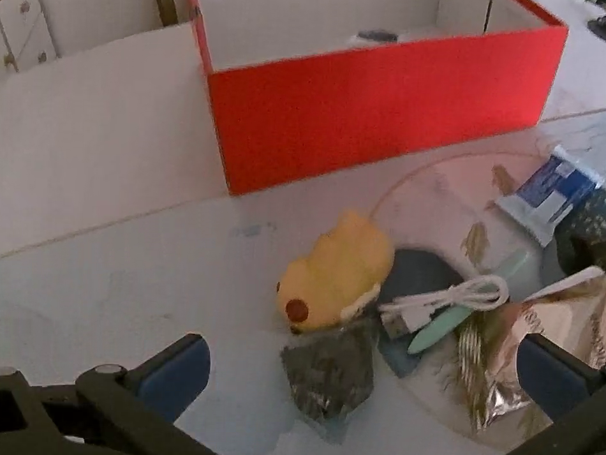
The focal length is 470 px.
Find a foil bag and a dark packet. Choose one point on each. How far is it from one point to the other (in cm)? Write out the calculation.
Foil bag: pixel (560, 321), depth ≈ 22.9 cm
Dark packet: pixel (331, 374), depth ≈ 23.1 cm
Difference across the image ≈ 12.5 cm
Depth difference = 23.1 − 22.9 = 0.2 cm
Distance = √(difference across the image² + depth difference²) = √(12.5² + 0.2²) = 12.5 cm
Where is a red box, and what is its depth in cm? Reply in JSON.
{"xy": [382, 106], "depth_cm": 32.7}
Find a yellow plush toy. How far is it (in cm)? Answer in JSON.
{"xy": [334, 272], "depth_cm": 25.5}
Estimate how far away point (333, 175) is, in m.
0.36
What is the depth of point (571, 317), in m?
0.23
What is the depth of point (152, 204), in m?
0.34
